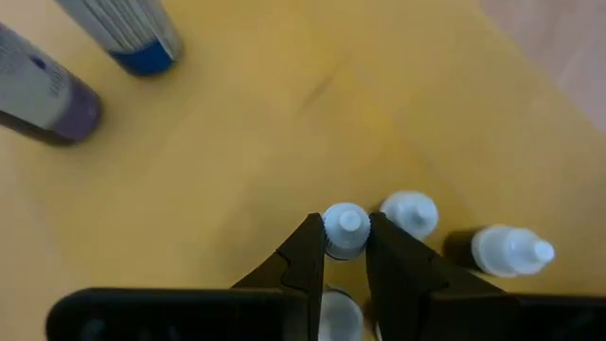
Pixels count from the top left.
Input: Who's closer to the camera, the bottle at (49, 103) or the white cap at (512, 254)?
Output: The white cap is nearer.
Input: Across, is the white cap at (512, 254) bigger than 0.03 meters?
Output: No
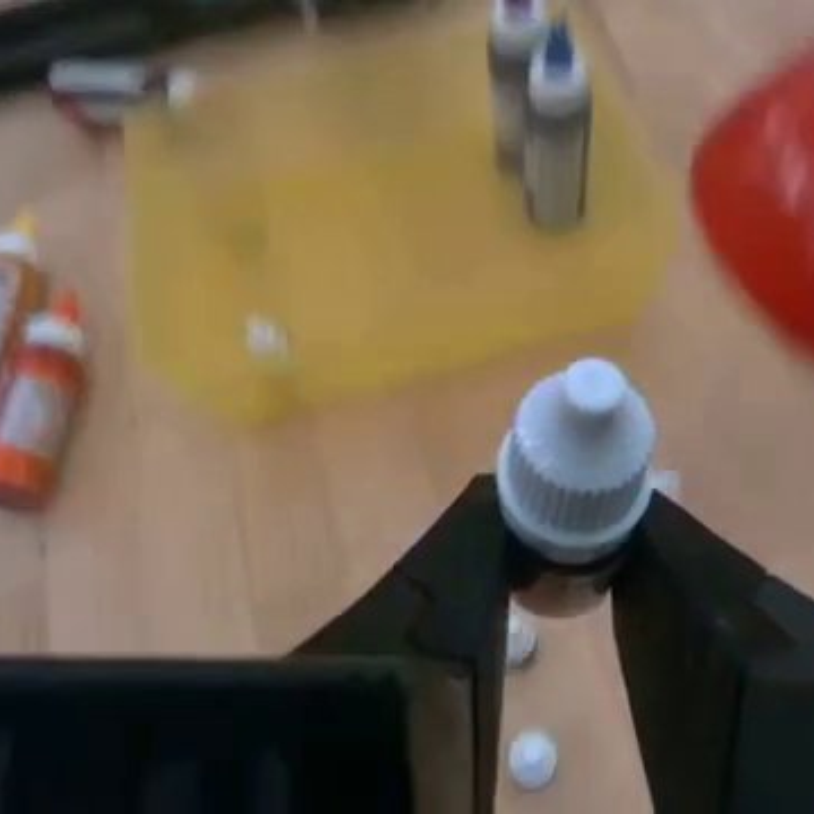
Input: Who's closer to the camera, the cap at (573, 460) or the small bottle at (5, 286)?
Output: The cap is nearer.
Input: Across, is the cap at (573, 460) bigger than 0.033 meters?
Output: No
